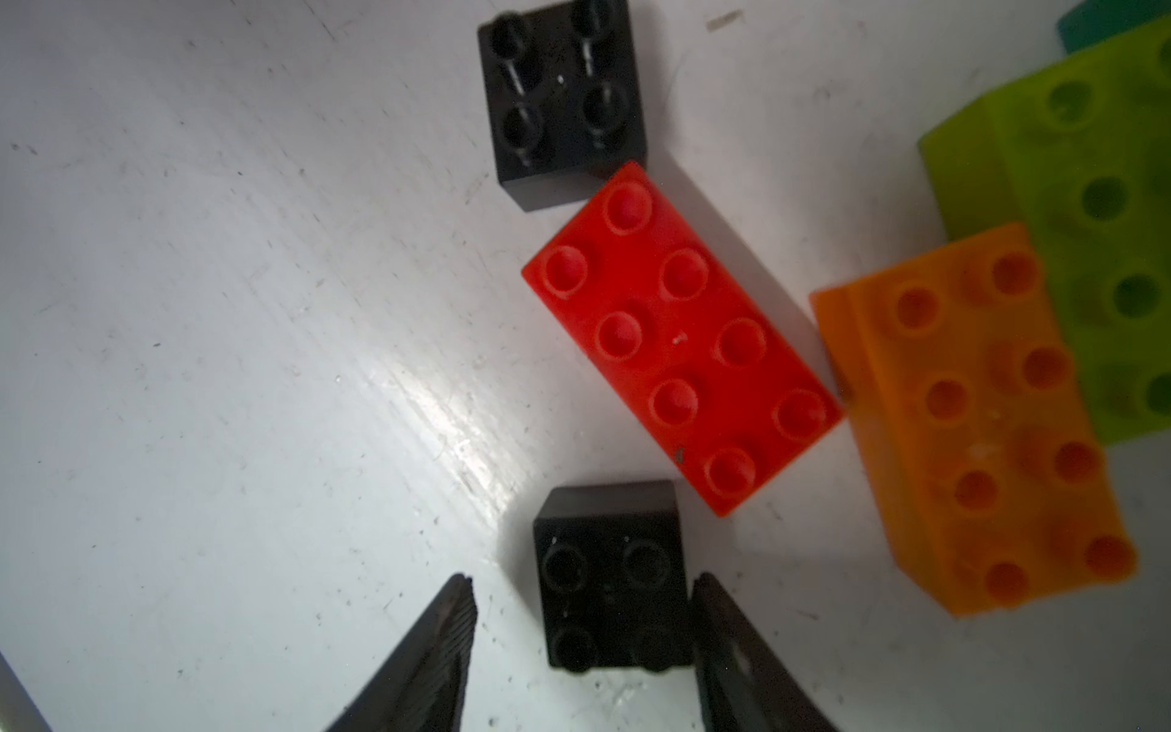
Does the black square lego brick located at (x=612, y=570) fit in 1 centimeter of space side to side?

no

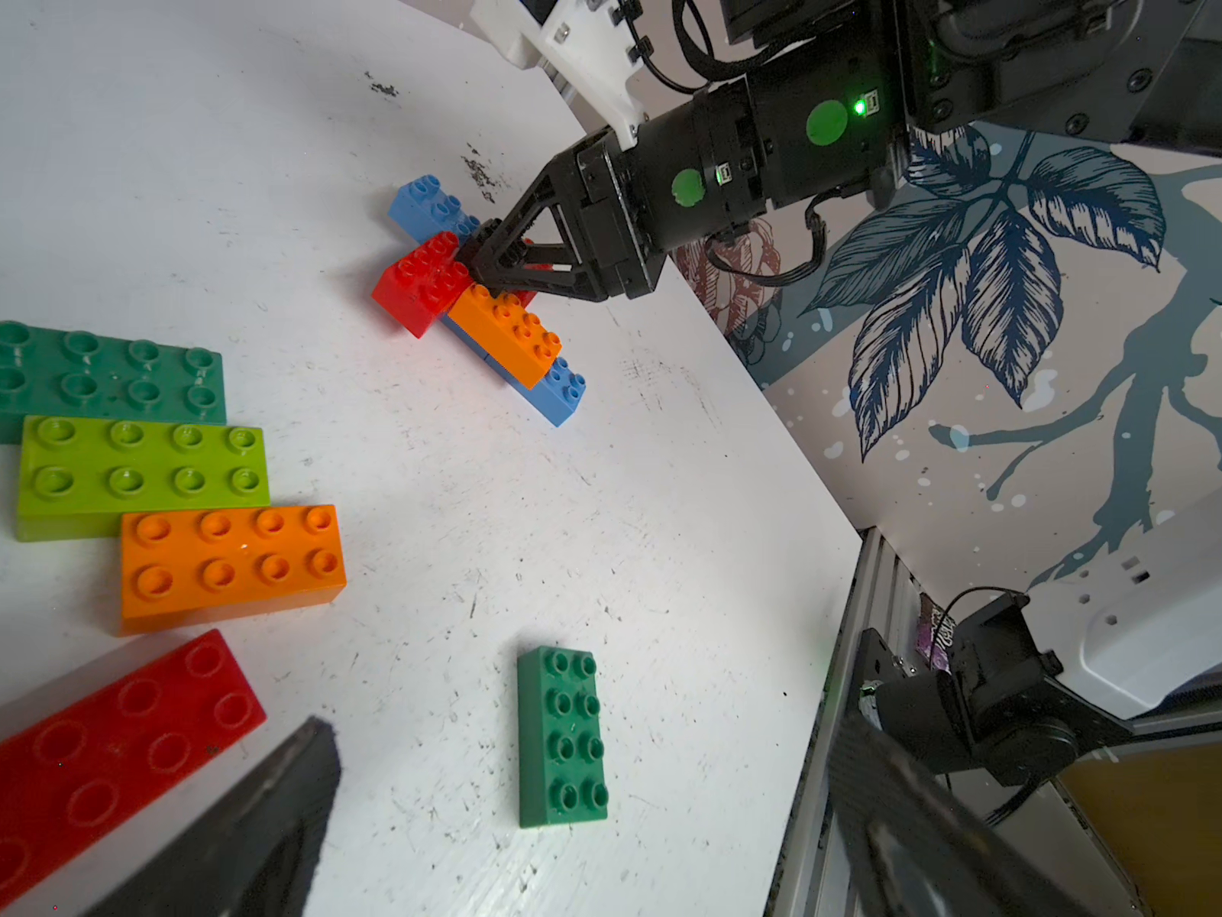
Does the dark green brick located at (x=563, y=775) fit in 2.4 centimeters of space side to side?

no

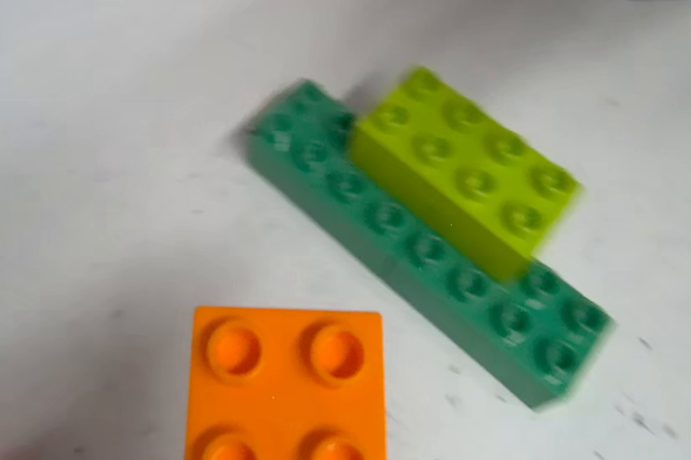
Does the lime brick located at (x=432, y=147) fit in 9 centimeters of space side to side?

yes

